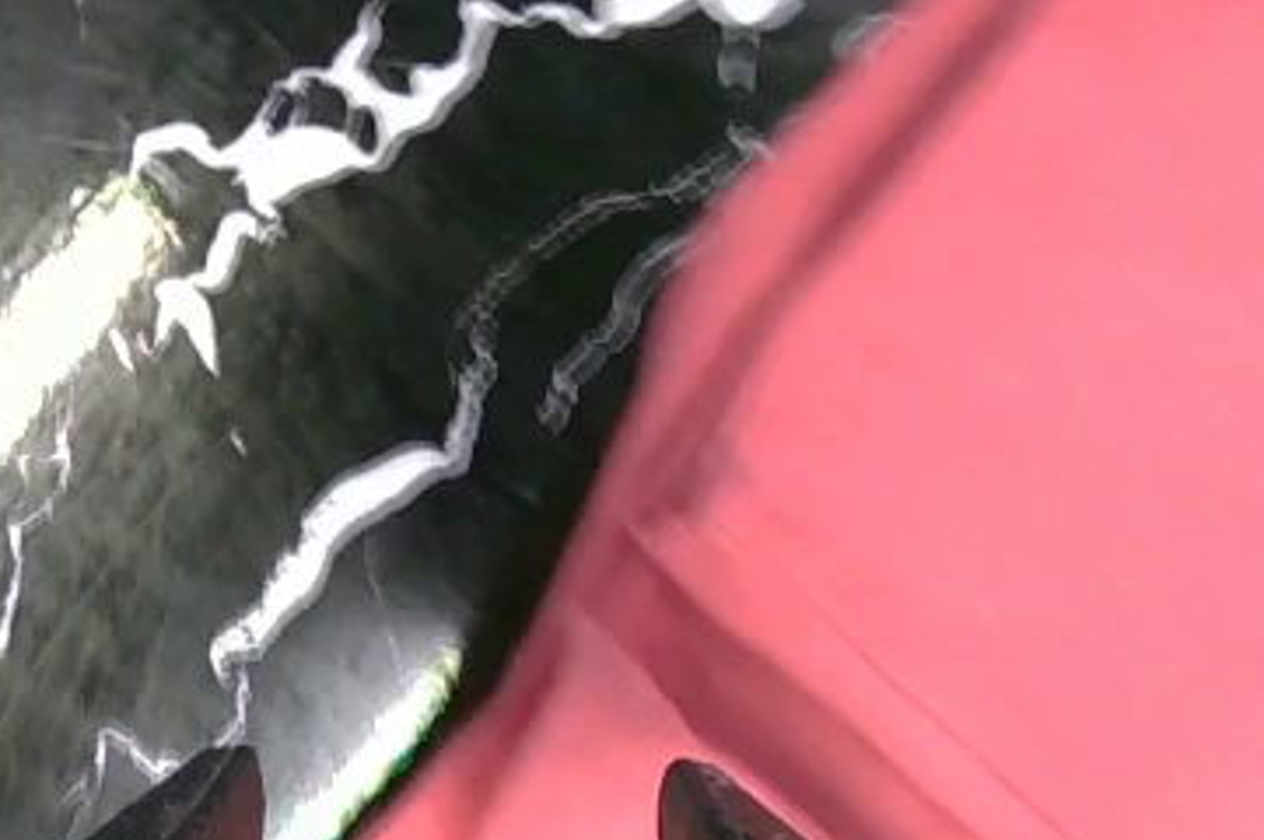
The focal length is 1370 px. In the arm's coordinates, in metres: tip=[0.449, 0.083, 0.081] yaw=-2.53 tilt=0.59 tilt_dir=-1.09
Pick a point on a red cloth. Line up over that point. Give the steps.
Red cloth: at (1090, 519)
Spot straight below the gripper: (428, 629)
Offset right in the picture ≈ 0.104 m
Offset up in the picture ≈ 0.018 m
Picture right, in the arm's axes = (cos(yaw), sin(yaw)) = (cos(-2.53), sin(-2.53)) = (-0.819, -0.574)
Picture up, in the arm's axes = (-sin(yaw), cos(yaw)) = (0.574, -0.819)
Move = offset right × picture right + offset up × picture up = 0.104 × (-0.819, -0.574) + 0.018 × (0.574, -0.819) = (-0.075, -0.074) m
New position = tip + move = (0.449, 0.083) + (-0.075, -0.074) = (0.374, 0.009) m
Length of the move = √((-0.075)² + (-0.074)²) = 0.105 m
Lined up before the move (within 0.02 m)? 0.105 ≥ 0.02, so no
